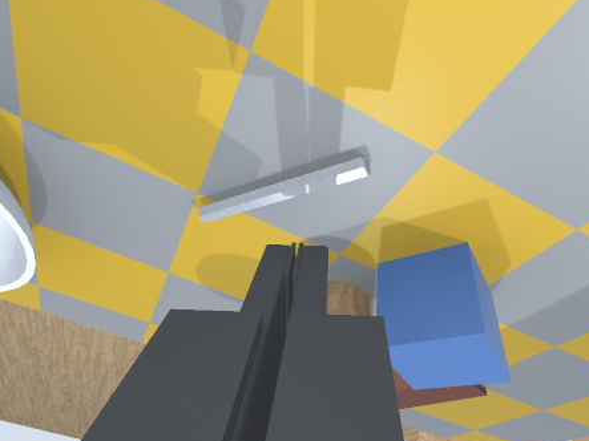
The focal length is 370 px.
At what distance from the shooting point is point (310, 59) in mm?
94

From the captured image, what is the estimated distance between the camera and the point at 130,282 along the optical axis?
19.2 centimetres

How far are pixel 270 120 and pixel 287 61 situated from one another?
1.9 centimetres

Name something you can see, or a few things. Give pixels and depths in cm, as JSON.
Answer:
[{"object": "block", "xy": [440, 319], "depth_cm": 11.7}]

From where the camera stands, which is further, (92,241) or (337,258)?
(92,241)

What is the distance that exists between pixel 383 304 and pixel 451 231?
0.117 ft

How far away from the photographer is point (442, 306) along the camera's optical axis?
11.9 cm

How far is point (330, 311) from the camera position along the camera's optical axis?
0.151m

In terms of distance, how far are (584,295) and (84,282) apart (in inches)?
8.94

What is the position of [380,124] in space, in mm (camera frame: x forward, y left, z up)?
(103, -25, 27)

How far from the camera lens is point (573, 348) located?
16.7 centimetres

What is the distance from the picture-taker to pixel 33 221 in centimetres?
16.8

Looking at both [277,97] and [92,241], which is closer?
[277,97]

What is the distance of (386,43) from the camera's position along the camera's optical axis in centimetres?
8.7

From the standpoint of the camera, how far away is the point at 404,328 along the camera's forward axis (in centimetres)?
12.2

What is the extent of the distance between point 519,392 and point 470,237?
0.141 metres

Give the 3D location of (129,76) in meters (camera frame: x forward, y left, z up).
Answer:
(0.108, 0.045, 0.041)
